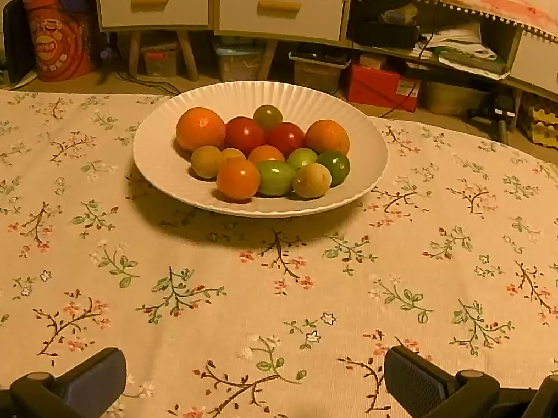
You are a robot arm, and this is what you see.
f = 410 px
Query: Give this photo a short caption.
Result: Plate of colorful round fruit on a floral tablecloth
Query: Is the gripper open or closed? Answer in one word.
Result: Open
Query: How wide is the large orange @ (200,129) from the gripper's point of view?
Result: Roughly 0.040 meters
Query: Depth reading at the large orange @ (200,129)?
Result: Roughly 0.311 meters
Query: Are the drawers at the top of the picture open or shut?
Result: The drawers are shut.
